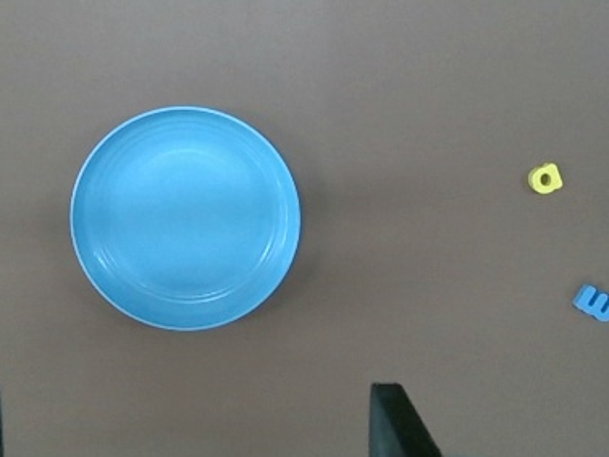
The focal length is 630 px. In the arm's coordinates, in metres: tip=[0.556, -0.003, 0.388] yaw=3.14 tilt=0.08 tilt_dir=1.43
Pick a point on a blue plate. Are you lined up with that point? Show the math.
Blue plate: at (183, 202)
Going straight down, the gripper lands at: (219, 155)
Error right in the picture ≈ -0.033 m
Error up in the picture ≈ -0.041 m
Picture right, in the arm's axes = (cos(yaw), sin(yaw)) = (cos(3.14), sin(3.14)) = (-1.000, 0.002)
Picture up, in the arm's axes = (-sin(yaw), cos(yaw)) = (-0.002, -1.000)
Move = error right * picture right + error up * picture up = -0.033 * (-1.000, 0.002) + (-0.041) * (-0.002, -1.000) = (0.033, 0.041) m
Target = tip + move = (0.556, -0.003) + (0.033, 0.041) = (0.589, 0.038) m
Distance to move = sqrt(0.033^2 + 0.041^2) = 0.053 m
Lined up (within 0.02 m)? 0.053 >= 0.02, so no
